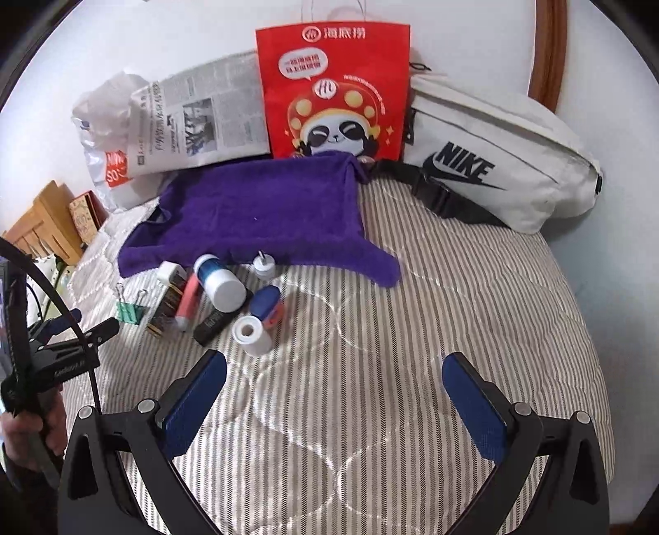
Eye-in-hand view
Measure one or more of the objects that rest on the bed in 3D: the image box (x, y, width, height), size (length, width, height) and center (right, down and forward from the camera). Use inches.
1. small white round object: [231, 315, 41, 42], [1.2, 1.1, 1.1], [-2.8, 2.5, 8.6] in
2. small white round object: [253, 253, 23, 27], [0.9, 0.7, 1.1], [-2.8, 0.1, 10.8] in

